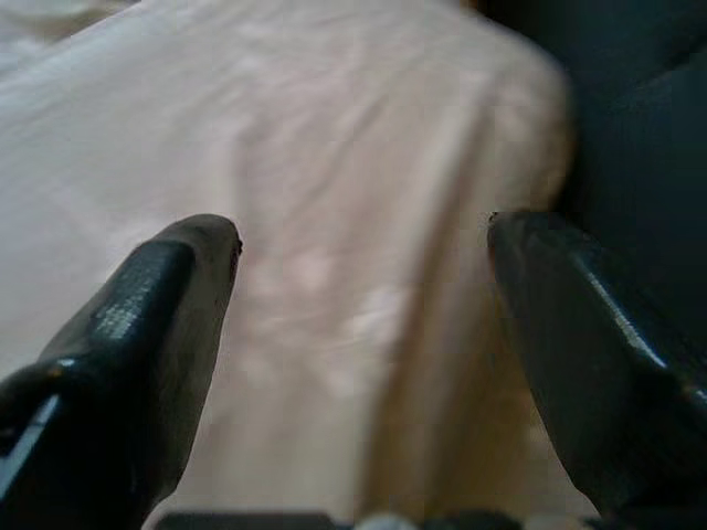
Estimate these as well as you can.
**Question:** Which has the larger distance to the camera, pixel (204, 30) or pixel (379, 308)?
1. pixel (204, 30) 2. pixel (379, 308)
**Answer:** 1

**Question:** Please give distance of pixel (140, 127) from pixel (456, 221).
1. 28.7 cm 2. 12.1 cm 3. 18.6 cm 4. 7.8 cm
**Answer:** 3

**Question:** Pixel (271, 156): how much farther than pixel (352, 437)?
1. 3.3 cm 2. 2.2 cm 3. 4.8 cm 4. 7.2 cm
**Answer:** 4

**Question:** Give me the depth of pixel (140, 127).
1. 49.2 cm 2. 12.4 cm 3. 6.2 cm 4. 24.7 cm
**Answer:** 4

